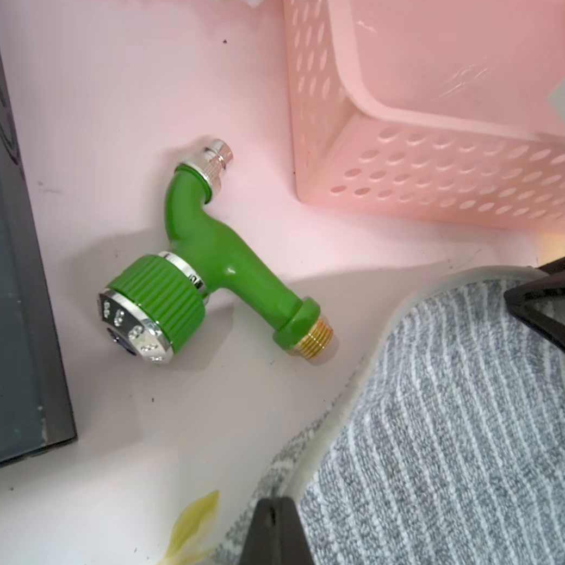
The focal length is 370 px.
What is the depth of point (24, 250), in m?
0.138
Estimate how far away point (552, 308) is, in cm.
18.6
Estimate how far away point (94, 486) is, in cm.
15.4
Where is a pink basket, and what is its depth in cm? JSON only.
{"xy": [429, 132], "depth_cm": 15.1}
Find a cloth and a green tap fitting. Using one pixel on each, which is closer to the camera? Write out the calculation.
Cloth: pixel (469, 538), depth ≈ 18.4 cm
Green tap fitting: pixel (153, 300), depth ≈ 14.1 cm
Depths: 14.1 < 18.4
Closer to the camera: green tap fitting
